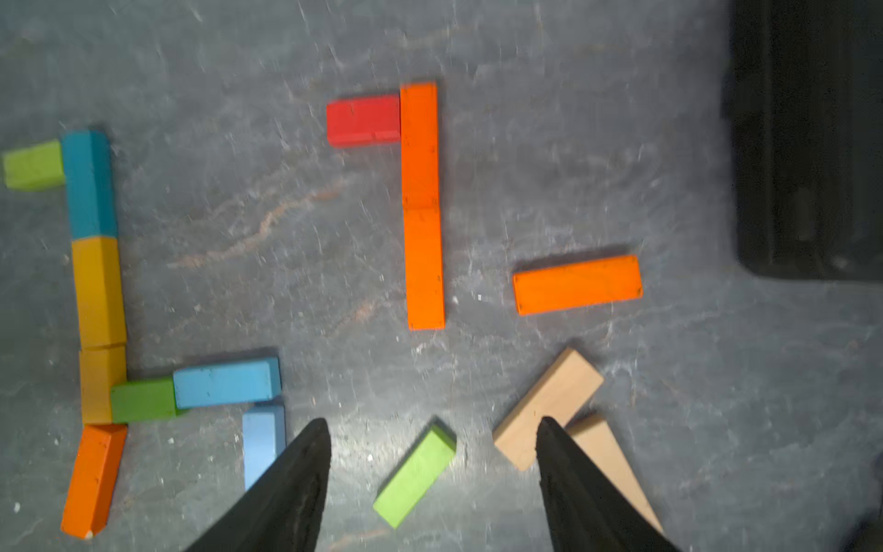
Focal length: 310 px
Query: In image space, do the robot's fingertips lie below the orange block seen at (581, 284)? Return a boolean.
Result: true
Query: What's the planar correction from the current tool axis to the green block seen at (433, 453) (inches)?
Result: left by 0.1, down by 5.5
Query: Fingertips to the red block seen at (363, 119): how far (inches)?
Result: 9.2
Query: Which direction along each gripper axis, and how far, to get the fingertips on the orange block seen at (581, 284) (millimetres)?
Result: right by 108, down by 26, forward by 140
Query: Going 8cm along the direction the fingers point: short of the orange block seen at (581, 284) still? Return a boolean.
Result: true
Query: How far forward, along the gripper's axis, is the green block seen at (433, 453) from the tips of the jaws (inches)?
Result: 3.6
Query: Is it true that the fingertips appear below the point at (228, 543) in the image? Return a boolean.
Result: false
